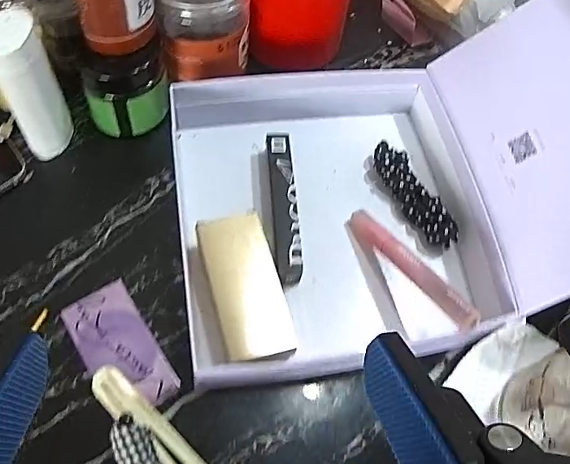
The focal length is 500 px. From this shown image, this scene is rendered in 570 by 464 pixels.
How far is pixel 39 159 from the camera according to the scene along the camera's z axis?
39.1 centimetres

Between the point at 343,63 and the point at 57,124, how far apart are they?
28.0cm

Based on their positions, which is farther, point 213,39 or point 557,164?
point 213,39

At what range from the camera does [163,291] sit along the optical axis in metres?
0.355

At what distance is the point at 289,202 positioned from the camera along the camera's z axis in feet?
1.201

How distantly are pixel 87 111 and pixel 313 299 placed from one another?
0.262 m

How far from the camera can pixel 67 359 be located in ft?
1.058

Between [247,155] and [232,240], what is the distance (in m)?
0.104

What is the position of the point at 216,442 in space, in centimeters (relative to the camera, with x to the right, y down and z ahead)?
(-4.2, 14.2, 31.2)

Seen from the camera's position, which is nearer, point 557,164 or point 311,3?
point 557,164

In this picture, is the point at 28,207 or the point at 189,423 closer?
the point at 189,423

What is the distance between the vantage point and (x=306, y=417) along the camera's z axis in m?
0.327

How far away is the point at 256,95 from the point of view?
39.7 centimetres

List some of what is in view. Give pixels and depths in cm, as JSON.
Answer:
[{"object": "cream hair clip", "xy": [156, 435], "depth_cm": 29.0}, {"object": "open lilac box", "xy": [193, 105], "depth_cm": 39.0}]

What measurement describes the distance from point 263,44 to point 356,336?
0.266 m

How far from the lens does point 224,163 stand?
405 mm

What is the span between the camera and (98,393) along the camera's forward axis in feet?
0.930

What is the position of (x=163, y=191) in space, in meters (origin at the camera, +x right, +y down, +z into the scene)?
(-0.098, -0.032, 0.392)
